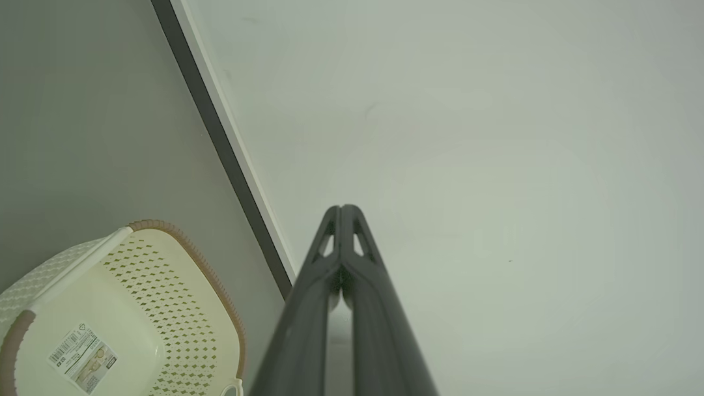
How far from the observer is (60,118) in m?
0.415

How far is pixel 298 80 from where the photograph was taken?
1.967 feet

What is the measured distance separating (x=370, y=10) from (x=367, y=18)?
0.51 inches

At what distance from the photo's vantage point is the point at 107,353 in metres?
0.452

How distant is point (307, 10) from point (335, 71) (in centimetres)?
11.2

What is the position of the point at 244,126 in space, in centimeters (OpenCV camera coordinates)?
(-23.5, -15.6, 67.7)

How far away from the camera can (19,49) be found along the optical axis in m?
0.369

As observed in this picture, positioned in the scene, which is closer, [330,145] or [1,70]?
[1,70]

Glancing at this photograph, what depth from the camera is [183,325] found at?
52.2cm

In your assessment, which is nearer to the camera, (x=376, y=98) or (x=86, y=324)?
(x=86, y=324)

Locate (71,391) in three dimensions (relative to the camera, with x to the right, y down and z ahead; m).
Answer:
(-0.372, 0.258, 0.398)

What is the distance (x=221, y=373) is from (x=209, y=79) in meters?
0.536

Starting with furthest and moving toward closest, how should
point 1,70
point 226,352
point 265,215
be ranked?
point 265,215 → point 226,352 → point 1,70

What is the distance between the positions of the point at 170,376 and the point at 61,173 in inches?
13.73

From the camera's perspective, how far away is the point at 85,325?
42.6 cm

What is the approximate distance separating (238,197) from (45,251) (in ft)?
1.380

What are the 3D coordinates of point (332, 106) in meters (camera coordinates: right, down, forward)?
(-0.040, -0.181, 0.621)

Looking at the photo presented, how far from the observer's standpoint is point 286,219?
2.672 feet

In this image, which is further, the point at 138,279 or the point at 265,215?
the point at 265,215

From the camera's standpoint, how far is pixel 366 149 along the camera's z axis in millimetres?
664

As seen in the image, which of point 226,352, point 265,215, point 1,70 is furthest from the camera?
point 265,215

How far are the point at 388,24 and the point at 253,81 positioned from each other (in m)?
0.279

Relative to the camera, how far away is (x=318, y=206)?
2.512ft
